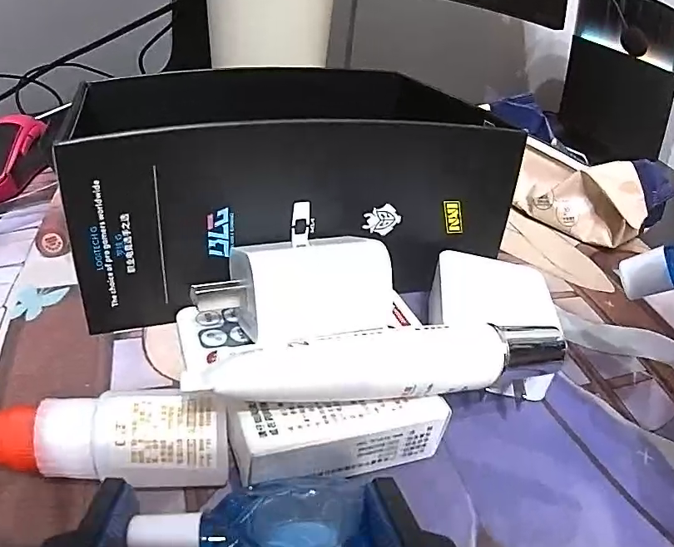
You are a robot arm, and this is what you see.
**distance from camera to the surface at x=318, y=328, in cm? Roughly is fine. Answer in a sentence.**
Its depth is about 14 cm.

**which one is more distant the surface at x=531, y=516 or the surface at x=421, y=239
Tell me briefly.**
The surface at x=421, y=239.

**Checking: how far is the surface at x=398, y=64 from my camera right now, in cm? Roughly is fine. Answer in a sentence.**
That's 60 cm.

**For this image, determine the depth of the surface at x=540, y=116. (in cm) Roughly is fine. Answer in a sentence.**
The surface at x=540, y=116 sits about 38 cm away.

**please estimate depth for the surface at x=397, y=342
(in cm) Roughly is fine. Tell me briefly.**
About 13 cm.

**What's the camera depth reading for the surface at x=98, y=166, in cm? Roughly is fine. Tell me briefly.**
Close to 14 cm.

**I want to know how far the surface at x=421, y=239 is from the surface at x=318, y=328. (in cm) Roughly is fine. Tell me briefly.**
8 cm or so.

